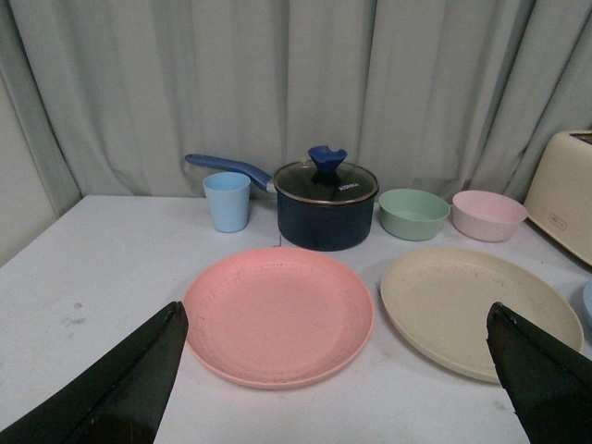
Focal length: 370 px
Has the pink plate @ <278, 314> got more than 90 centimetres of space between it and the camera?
Nope.
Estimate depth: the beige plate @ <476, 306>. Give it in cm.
About 47.0 centimetres.
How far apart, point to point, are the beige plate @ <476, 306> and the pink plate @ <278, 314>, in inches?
About 10.0 inches.
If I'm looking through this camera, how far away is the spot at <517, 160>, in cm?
About 66.2 centimetres.
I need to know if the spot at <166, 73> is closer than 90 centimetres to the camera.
Yep.
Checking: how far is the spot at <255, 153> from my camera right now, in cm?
About 65.6 centimetres.
